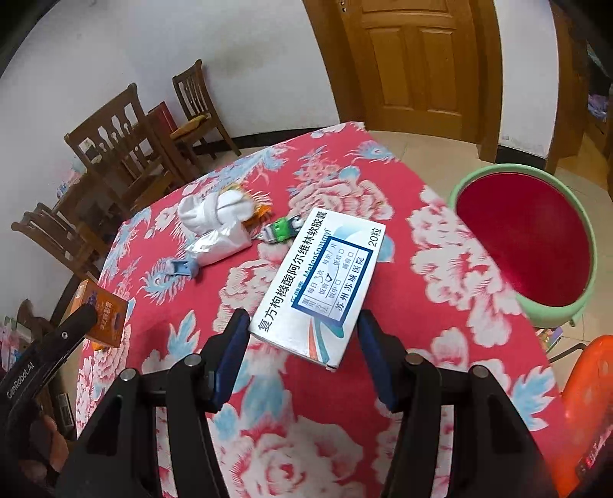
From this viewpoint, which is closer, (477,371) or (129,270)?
(477,371)

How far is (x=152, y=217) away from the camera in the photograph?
0.40 metres

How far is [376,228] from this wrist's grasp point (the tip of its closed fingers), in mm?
67

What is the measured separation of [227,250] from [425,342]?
0.673 ft

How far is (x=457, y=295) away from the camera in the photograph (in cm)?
15.6

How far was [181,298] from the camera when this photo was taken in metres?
0.24

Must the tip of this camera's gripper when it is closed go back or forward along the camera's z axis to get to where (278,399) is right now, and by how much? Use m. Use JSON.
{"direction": "forward", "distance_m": 0.019}

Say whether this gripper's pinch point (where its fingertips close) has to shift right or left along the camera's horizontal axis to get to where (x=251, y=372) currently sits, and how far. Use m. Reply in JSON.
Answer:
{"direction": "left", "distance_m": 0.043}

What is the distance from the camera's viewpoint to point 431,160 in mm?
1105

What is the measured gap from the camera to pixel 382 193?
0.25m

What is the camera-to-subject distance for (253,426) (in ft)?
0.45

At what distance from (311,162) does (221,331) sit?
26.0cm

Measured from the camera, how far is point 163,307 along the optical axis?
0.24 m

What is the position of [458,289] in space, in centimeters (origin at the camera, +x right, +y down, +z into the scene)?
(12.3, 2.9, 15.8)

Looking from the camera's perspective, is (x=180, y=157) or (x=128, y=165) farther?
(x=180, y=157)

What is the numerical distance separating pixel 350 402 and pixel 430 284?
0.11 metres

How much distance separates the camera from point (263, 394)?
0.503 feet

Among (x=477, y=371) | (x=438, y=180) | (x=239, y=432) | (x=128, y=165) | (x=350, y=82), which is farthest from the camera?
(x=350, y=82)

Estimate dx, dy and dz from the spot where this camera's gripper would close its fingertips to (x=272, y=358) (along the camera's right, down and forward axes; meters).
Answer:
(-0.026, 0.045, 0.041)

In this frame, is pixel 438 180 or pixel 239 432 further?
pixel 438 180

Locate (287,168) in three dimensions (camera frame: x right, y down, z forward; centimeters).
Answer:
(-2.6, -13.0, 34.1)

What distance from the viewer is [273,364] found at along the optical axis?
167mm

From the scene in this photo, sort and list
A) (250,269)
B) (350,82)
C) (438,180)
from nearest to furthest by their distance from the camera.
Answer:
(250,269) < (438,180) < (350,82)

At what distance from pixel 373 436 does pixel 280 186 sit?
0.985 feet

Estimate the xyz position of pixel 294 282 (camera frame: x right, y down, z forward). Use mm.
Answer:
(-5, 15, 123)

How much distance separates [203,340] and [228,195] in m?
0.15

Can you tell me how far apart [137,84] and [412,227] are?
2.84 meters
